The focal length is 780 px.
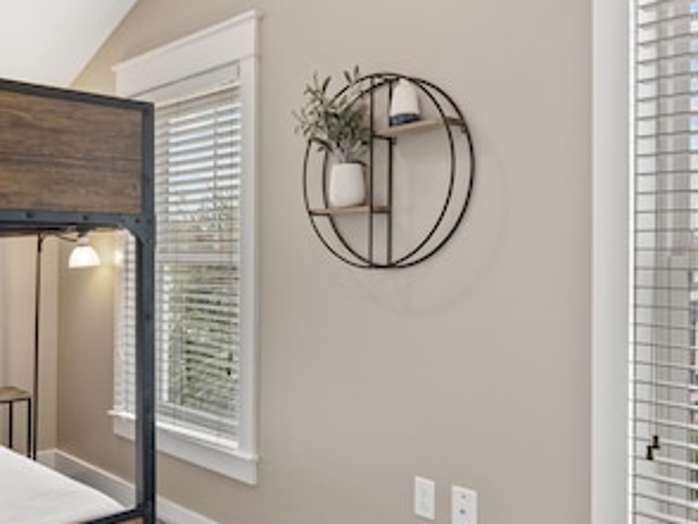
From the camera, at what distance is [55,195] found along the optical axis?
1957 mm

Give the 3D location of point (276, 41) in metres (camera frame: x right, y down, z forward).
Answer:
(-0.27, -0.79, 2.82)

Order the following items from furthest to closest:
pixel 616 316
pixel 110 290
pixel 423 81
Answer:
pixel 110 290 > pixel 423 81 > pixel 616 316

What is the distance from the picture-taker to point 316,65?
267 centimetres

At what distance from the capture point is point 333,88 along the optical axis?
262 cm

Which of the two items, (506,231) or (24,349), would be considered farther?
(24,349)

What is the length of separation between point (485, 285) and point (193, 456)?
157cm

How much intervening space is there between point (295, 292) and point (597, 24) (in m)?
1.29

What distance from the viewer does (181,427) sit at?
3262mm

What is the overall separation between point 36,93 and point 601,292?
1.47 metres

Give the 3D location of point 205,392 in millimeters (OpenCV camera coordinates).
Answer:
(-604, 546, 3202)

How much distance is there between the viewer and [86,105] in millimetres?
2028

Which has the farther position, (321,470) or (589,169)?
(321,470)

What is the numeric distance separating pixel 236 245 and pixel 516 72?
1.34 metres

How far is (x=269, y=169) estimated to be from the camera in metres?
2.85

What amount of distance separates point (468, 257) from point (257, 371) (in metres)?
1.02

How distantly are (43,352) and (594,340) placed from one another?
3.08 m

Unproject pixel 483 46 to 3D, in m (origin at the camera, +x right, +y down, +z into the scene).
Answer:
(0.36, -0.59, 2.23)

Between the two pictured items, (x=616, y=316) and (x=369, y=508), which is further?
(x=369, y=508)

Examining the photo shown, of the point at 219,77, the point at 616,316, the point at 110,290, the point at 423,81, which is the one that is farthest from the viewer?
the point at 110,290

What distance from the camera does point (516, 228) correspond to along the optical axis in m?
2.15

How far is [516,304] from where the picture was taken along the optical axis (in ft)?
7.05

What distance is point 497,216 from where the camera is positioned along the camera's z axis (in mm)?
2197
